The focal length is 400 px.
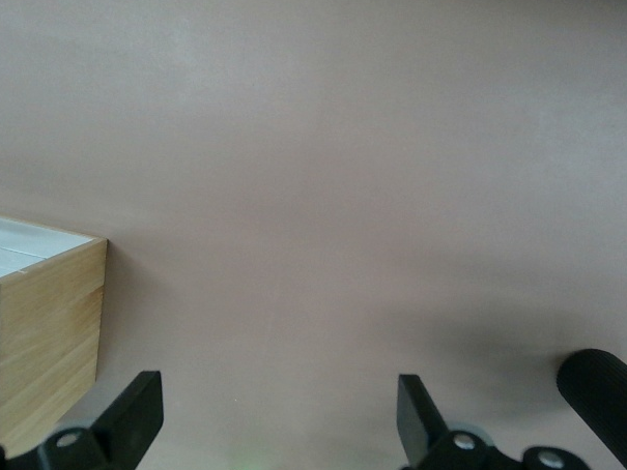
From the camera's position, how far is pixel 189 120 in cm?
54.4

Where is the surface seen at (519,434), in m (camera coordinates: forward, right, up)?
(0.613, 0.318, -0.308)

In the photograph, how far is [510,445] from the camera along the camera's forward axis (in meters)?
0.618

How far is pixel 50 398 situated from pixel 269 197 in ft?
1.317

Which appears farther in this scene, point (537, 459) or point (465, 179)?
point (465, 179)

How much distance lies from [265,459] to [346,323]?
28.1cm

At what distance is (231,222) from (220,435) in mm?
362

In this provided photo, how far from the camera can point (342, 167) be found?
543 millimetres

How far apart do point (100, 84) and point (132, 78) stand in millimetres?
47

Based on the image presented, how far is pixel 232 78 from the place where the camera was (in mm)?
527

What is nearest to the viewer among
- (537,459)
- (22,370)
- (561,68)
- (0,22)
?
(537,459)

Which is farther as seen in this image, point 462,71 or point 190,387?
point 190,387

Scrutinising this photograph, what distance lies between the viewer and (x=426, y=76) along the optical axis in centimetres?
50.9

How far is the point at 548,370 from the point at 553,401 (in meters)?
0.053

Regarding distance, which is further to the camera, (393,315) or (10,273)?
(393,315)

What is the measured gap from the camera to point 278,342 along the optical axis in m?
0.610

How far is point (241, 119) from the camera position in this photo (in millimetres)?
539

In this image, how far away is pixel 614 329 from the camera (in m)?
0.566

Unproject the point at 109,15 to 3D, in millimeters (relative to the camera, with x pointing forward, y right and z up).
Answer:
(522, -269, 290)

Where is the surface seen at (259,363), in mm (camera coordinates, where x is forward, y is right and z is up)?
(621, -84, -200)

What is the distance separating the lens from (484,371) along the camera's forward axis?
59.5 centimetres

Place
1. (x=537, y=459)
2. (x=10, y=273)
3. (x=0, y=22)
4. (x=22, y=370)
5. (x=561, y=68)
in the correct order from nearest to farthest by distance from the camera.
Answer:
(x=537, y=459)
(x=10, y=273)
(x=22, y=370)
(x=561, y=68)
(x=0, y=22)

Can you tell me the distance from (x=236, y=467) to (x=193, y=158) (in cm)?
51.1
